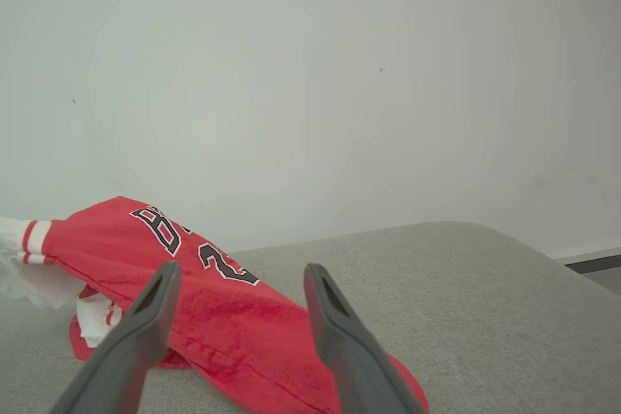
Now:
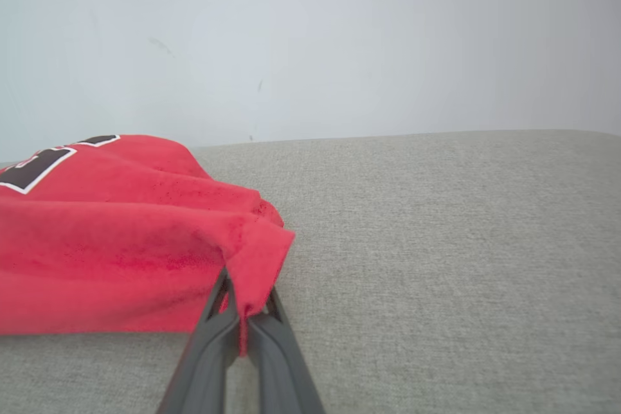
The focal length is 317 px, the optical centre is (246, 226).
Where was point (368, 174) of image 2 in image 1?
[285, 280]
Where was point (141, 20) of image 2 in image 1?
[99, 170]
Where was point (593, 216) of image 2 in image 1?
[434, 291]
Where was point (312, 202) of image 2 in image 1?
hidden
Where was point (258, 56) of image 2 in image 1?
[197, 190]
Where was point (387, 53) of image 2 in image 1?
[295, 179]
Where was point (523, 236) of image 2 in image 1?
[388, 313]
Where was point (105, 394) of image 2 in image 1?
out of view
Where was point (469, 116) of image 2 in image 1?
[367, 215]
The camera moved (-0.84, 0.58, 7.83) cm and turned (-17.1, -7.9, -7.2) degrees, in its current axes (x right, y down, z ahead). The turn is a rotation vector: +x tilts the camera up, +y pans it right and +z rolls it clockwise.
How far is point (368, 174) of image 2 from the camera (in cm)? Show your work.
In image 1: (285, 280)
Lens distortion: small
Corrected for the turn = (285, 280) rotated by (17.1, 7.9, 7.2) degrees = (329, 192)
Disparity in x = 329 - 368 = -39 px
Pixels from centre = 329 - 246 = 83 px
Depth = (focal length * move right - pixels from centre * move ahead) / disparity = (317 * (-0.84) - 83 * 7.83) / (-39) = (-266.28 - 649.89) / (-39) = -916.17 / (-39) = 23.5 cm
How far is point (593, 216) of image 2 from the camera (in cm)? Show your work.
In image 1: (434, 291)
Lens distortion: too large to triangulate
Depth by eye ~ 17.7 cm
